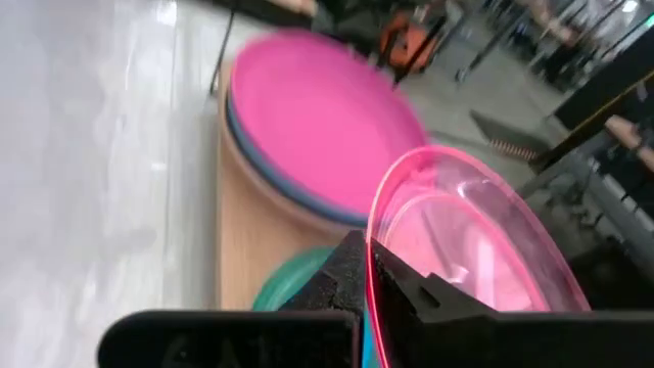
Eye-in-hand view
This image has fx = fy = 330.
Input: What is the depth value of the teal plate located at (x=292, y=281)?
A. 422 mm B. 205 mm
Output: B. 205 mm
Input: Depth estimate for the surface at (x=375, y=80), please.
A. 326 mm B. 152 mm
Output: A. 326 mm
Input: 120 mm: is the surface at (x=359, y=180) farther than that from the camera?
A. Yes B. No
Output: A. Yes
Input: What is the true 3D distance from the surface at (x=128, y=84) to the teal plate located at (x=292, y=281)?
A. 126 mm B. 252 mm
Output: B. 252 mm
